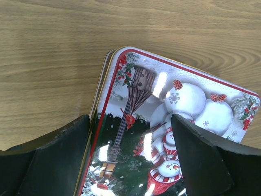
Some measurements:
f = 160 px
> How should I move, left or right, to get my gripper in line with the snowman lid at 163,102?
right
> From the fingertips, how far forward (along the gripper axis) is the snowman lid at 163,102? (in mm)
6
